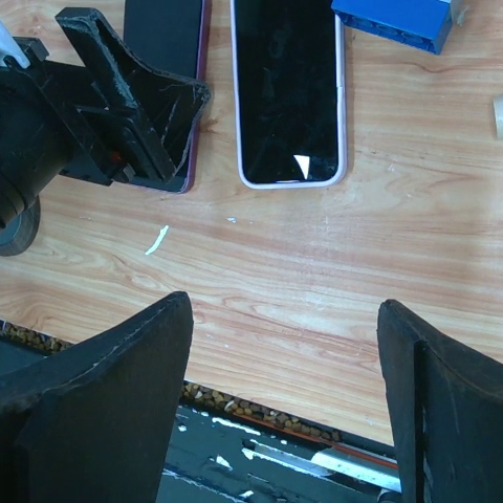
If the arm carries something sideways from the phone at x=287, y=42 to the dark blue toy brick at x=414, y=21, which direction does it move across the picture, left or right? Right
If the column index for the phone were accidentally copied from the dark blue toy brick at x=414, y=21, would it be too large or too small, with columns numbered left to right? Too large
